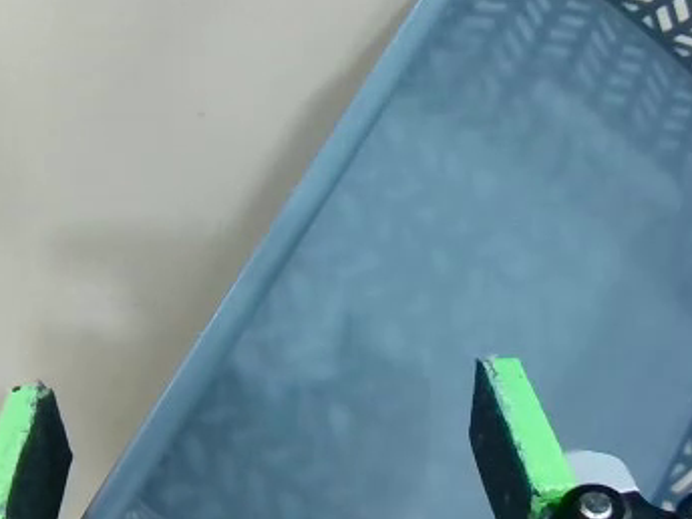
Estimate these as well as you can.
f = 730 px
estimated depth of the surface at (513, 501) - 0.114 meters
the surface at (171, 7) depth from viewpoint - 0.258 meters
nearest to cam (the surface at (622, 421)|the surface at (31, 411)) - The surface at (31, 411)
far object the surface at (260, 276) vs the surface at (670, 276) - The surface at (670, 276)
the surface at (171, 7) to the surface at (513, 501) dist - 0.217 meters
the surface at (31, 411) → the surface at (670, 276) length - 0.270 meters
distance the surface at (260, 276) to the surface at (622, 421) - 0.216 meters
